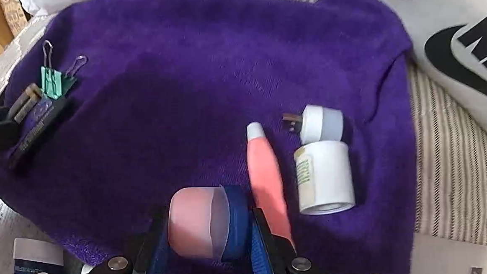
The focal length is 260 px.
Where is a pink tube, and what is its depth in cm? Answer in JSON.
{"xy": [266, 175], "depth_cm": 13.3}
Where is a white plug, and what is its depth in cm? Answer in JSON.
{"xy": [320, 122], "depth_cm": 12.9}
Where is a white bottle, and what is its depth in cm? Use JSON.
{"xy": [325, 179], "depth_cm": 11.1}
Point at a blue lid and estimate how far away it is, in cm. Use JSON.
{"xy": [236, 223], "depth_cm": 10.7}
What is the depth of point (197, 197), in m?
0.12
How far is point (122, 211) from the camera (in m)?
0.15
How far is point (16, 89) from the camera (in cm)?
20.0
